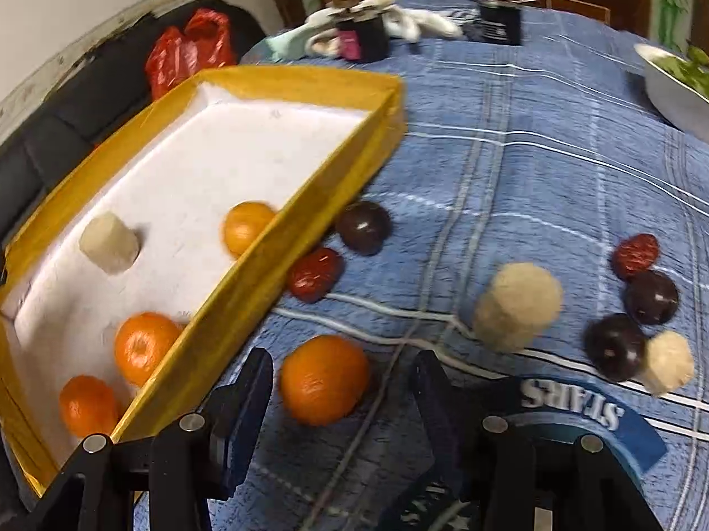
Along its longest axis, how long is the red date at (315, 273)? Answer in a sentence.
I make the red date at (315, 273) about 3.0 centimeters.

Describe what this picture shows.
A black two-fingered gripper hovers around an orange fruit on a blue cloth, with other small fruits and pale chunks scattered nearby and in a yellow-rimmed box.

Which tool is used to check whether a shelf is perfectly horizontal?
A spirit level

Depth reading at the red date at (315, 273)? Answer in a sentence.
Its depth is about 15.6 centimeters.

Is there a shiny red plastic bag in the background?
Yes, there is a shiny red plastic bag at the upper left.

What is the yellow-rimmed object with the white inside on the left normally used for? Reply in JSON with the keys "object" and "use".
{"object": "shallow open box or tray", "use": "holding or carrying items"}

